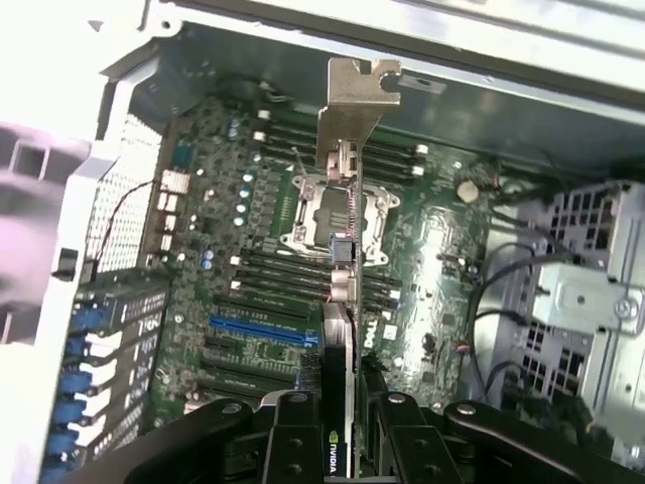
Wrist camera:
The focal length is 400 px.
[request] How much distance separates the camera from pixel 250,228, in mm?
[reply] 371
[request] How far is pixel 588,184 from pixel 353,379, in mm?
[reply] 338
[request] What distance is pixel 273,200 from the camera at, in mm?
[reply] 368
